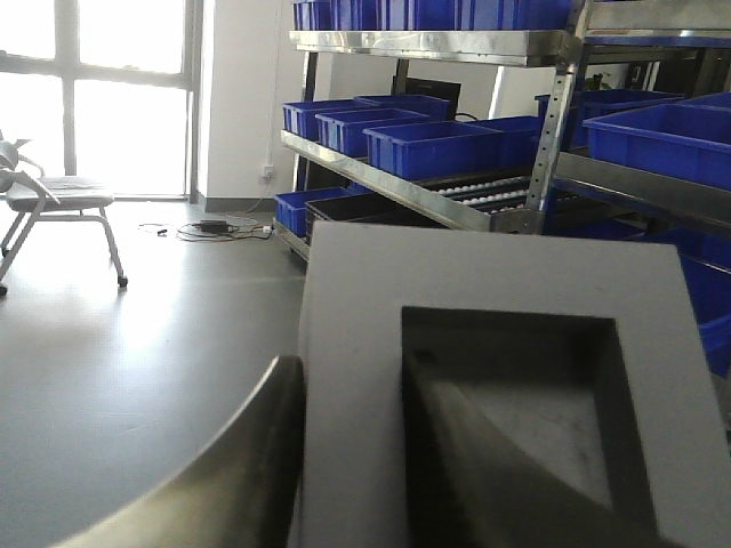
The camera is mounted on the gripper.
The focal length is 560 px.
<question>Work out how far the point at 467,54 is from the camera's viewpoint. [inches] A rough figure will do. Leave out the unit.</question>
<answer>72</answer>
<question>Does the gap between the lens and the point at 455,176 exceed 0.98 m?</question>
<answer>yes</answer>
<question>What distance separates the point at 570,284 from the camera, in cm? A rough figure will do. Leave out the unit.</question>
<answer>12</answer>
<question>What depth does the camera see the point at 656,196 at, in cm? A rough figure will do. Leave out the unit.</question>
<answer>139</answer>
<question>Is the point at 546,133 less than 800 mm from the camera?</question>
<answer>no</answer>
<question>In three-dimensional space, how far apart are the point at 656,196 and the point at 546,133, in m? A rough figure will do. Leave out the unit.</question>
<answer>0.40</answer>
